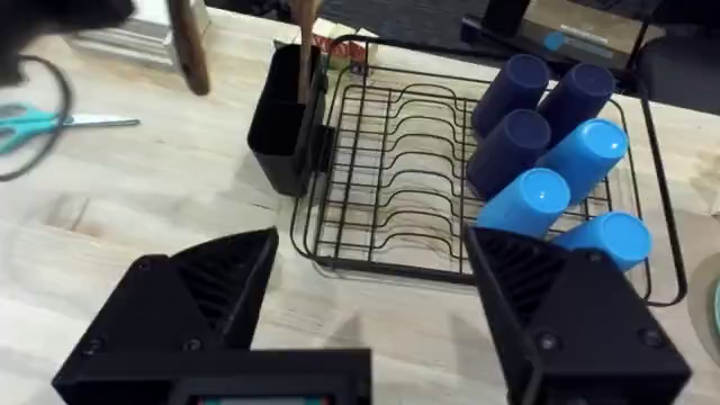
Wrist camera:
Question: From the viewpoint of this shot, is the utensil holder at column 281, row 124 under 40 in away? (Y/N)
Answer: Y

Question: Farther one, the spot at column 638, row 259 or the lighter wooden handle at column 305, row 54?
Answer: the lighter wooden handle at column 305, row 54

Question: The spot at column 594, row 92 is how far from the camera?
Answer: 470 mm

